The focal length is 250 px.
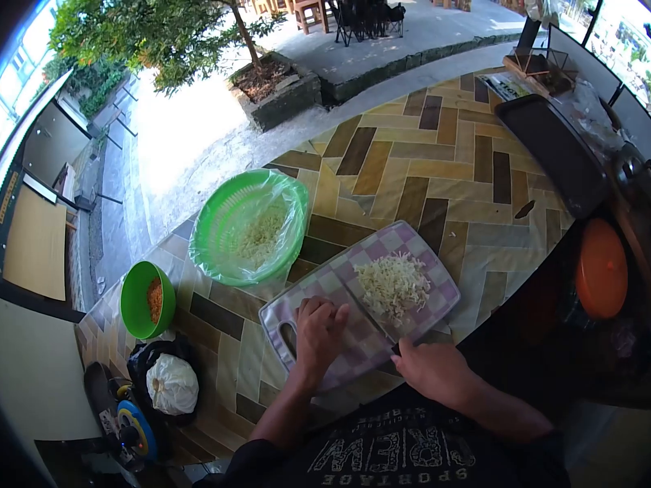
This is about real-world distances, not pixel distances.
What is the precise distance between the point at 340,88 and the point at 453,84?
1800 mm

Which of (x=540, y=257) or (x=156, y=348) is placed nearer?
(x=540, y=257)

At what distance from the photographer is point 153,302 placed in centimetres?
52.3

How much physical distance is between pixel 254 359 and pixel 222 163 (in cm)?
208.5

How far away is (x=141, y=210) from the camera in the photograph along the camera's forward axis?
2.786m

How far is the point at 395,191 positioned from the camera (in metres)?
0.532

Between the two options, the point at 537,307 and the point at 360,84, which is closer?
the point at 537,307

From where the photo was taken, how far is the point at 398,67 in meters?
2.122

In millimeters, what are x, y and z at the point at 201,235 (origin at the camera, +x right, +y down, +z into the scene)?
(-245, -15, 452)

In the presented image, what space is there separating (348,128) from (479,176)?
1.194 ft

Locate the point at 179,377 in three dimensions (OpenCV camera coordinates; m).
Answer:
(-0.309, 0.276, 0.400)

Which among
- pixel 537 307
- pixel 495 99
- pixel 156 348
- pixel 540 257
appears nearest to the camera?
pixel 540 257

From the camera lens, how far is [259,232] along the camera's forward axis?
0.533 metres

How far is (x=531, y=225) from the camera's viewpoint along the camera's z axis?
443mm

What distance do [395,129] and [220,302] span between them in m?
0.606

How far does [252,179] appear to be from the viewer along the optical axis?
18.35 inches

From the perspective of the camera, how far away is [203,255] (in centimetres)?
42.5

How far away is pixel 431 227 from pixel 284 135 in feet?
6.206

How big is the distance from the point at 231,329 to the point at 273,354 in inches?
4.49

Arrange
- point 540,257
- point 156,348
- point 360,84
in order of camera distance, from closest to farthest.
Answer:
point 540,257 < point 156,348 < point 360,84

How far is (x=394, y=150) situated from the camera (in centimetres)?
57.1

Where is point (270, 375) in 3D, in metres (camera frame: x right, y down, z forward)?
(-0.112, 0.260, 0.440)

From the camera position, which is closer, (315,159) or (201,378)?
(201,378)
